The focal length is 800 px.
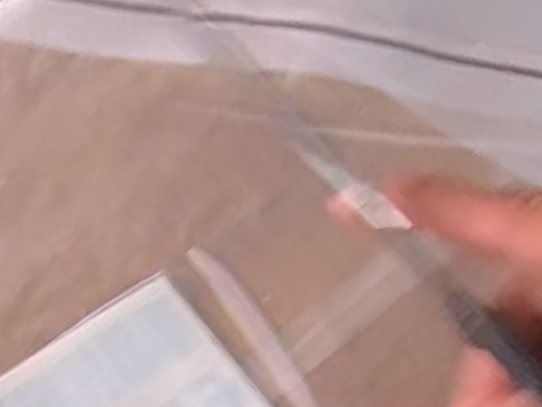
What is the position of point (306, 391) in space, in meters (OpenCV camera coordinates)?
(0.011, 0.059, 0.256)

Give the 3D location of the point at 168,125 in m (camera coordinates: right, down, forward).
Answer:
(-0.041, -0.031, 0.317)

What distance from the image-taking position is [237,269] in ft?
0.92

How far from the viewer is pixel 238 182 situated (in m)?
0.30

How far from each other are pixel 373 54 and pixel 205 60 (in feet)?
0.23

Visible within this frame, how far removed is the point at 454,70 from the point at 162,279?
15.3cm

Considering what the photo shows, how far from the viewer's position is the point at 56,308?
265mm

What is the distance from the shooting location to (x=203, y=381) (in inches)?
10.04

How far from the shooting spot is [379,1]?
1.199ft

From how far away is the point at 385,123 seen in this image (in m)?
0.32

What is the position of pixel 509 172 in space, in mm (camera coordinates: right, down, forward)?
(88, -12, 311)

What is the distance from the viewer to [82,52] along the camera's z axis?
0.33m

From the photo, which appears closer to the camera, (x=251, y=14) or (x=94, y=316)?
(x=94, y=316)

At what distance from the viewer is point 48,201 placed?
29.1cm

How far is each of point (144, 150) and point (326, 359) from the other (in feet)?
0.36

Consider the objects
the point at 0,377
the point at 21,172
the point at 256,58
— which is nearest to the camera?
the point at 0,377

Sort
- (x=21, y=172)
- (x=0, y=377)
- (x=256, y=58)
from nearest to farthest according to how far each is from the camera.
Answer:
(x=0, y=377), (x=21, y=172), (x=256, y=58)

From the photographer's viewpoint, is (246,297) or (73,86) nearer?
(246,297)

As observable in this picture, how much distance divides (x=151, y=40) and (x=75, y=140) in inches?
2.41

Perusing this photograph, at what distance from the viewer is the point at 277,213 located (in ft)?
0.96

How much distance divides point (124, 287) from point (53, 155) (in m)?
0.07

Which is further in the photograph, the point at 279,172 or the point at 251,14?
the point at 251,14

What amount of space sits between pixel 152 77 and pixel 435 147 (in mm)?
116
